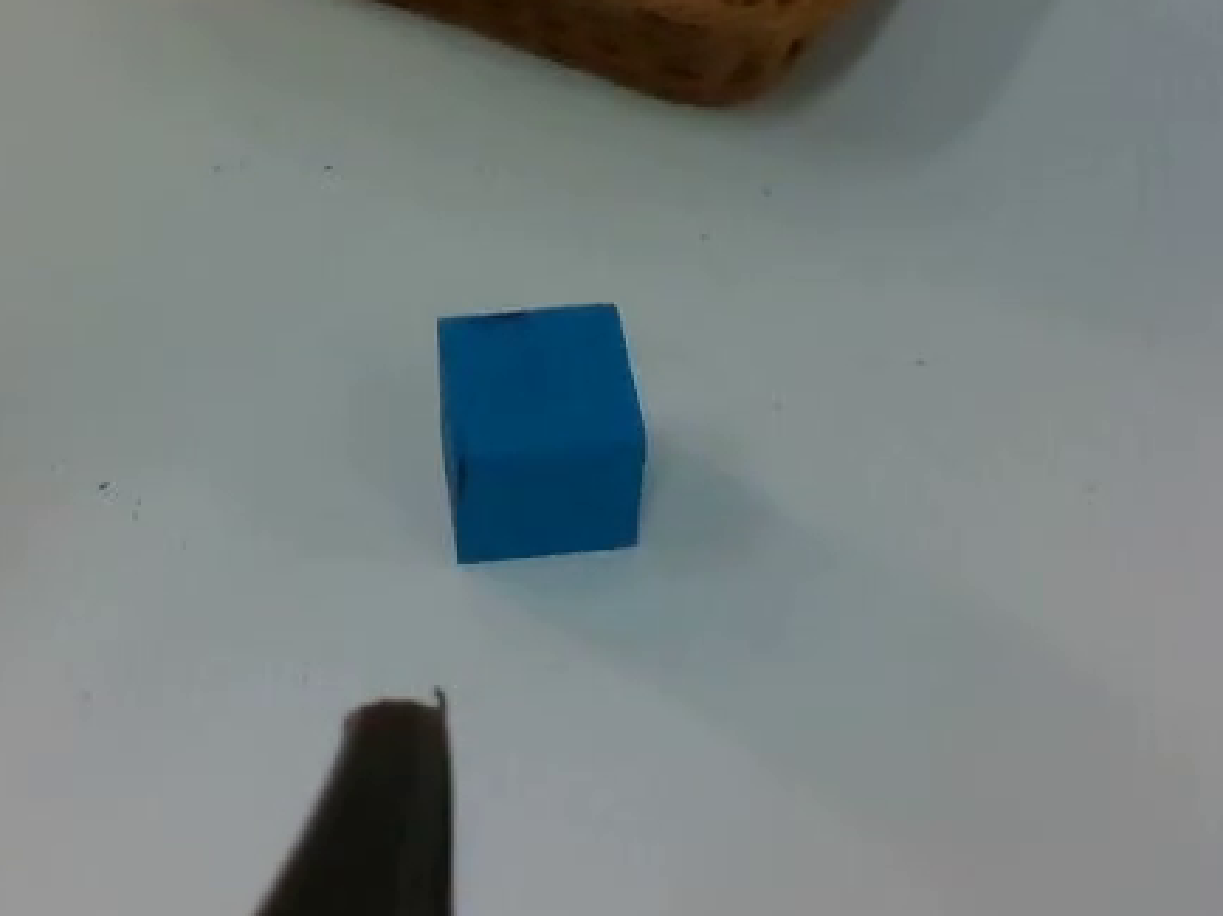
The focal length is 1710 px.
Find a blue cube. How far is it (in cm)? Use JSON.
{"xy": [542, 426], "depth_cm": 43.9}
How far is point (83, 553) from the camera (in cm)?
48.0
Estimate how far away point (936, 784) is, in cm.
42.1
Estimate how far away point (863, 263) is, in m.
0.540
